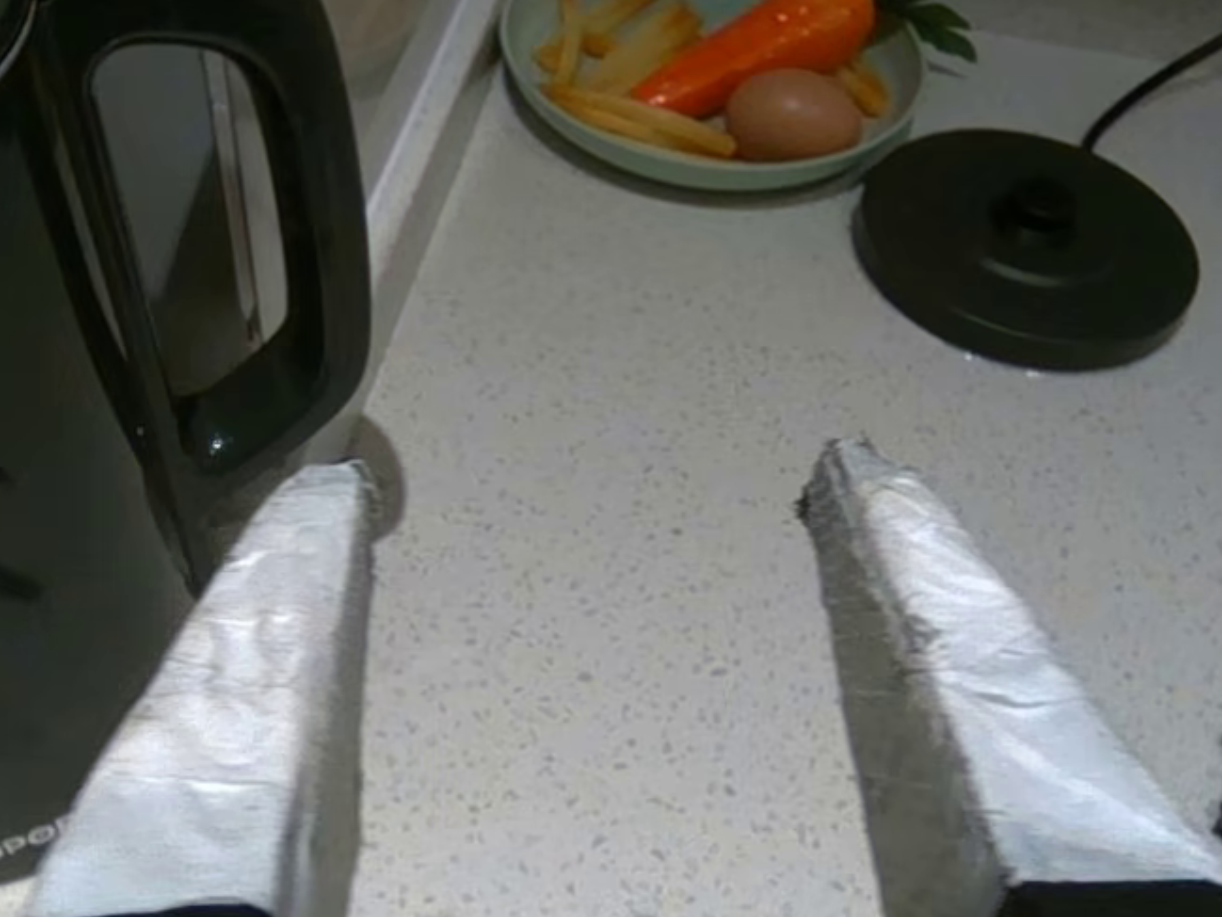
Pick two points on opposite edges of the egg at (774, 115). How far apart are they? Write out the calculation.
Actual span ≈ 5.5 cm
Edge pixels: (728, 119), (857, 109)
Apparent span = √((857 - 728)² + (119 - 109)²) = 129 px
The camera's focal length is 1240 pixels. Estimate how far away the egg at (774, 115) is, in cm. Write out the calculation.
Distance from the camera = focal length × actual span / apparent span = 1240 × 5.5 / 129 = 52.9 cm
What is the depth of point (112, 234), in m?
0.26
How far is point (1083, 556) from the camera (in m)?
0.44
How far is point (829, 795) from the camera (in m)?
0.38
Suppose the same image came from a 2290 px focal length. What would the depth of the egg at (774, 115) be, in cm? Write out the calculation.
Distance from the camera = focal length × actual span / apparent span = 2290 × 5.5 / 129 = 97.6 cm
